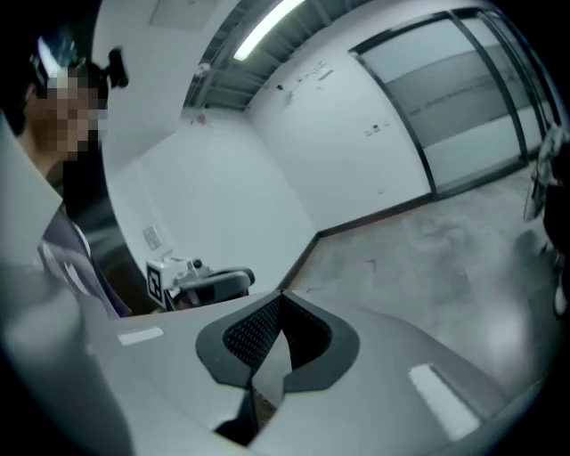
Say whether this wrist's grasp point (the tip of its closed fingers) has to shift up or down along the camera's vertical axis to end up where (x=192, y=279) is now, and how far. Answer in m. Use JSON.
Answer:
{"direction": "down", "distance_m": 0.037}

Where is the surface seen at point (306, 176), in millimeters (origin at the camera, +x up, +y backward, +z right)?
(881, -2410, 411)

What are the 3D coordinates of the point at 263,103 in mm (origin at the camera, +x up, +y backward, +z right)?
(2434, -2175, -432)

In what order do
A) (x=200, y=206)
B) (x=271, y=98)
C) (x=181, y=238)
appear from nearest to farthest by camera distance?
(x=181, y=238) → (x=200, y=206) → (x=271, y=98)

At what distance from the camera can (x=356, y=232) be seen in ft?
6.886

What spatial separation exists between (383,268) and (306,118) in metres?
2.434

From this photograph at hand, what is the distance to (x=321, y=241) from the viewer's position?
2.591 m

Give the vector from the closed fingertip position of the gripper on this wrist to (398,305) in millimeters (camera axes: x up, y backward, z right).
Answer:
(-561, -635, 862)

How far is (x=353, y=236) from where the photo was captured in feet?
6.815

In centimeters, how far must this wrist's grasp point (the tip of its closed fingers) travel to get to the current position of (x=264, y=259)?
174.4

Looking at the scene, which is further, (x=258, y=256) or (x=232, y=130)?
(x=232, y=130)

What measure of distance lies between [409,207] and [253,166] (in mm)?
2582

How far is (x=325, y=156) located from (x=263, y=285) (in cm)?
218.2

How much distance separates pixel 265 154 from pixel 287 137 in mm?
529

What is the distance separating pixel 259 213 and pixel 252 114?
7.484 ft

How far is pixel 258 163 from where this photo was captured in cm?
228.1

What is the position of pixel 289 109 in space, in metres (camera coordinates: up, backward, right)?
(2.053, -1.978, 0.094)

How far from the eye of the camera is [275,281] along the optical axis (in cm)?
177.7

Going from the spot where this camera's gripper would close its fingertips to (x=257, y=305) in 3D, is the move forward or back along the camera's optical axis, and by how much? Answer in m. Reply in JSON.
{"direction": "back", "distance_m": 0.024}

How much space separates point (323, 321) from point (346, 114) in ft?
7.998

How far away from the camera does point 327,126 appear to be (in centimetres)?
181.7

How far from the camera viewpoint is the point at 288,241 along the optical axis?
2177 millimetres

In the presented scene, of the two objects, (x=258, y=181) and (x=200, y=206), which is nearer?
(x=200, y=206)

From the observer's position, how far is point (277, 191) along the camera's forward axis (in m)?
2.380

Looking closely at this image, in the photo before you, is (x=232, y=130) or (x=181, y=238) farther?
(x=232, y=130)

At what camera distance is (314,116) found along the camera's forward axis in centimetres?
183.0

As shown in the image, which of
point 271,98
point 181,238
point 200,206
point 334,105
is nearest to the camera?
point 181,238
